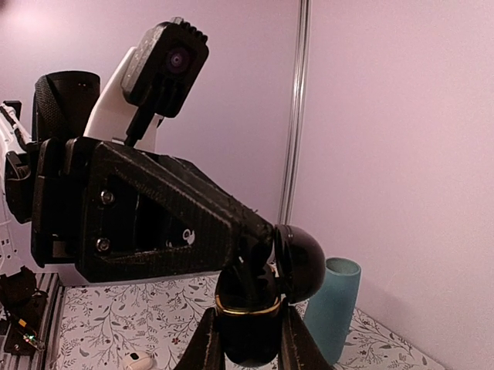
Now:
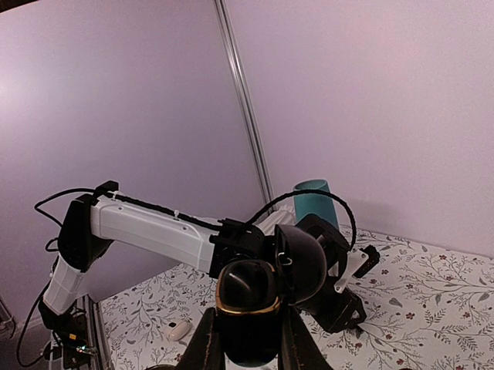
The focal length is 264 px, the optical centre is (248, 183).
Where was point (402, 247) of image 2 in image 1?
[403, 352]
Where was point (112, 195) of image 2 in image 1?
moved
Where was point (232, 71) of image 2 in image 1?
[293, 96]
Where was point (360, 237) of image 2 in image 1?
[363, 323]
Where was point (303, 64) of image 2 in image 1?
[374, 120]
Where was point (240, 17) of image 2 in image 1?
[321, 43]
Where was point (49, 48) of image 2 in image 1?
[107, 0]
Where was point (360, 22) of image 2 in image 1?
[454, 101]
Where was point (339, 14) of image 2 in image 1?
[434, 82]
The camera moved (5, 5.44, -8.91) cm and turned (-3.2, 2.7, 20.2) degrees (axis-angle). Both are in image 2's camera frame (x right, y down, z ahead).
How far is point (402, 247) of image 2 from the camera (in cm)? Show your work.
In image 1: (403, 352)
Lens distortion: too large to triangulate
Estimated depth ≈ 55.2 cm
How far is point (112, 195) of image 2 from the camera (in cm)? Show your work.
In image 1: it moved, so can't triangulate
Estimated depth ≈ 34.9 cm
